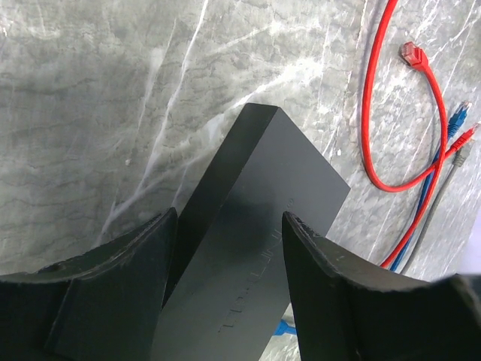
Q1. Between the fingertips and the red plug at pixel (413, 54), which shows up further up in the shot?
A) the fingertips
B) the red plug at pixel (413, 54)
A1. B

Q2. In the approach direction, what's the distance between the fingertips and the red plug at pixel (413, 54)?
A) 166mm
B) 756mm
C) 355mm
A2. A

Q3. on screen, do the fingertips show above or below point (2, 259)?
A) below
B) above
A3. B

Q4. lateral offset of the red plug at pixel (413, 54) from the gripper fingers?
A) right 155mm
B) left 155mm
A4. A

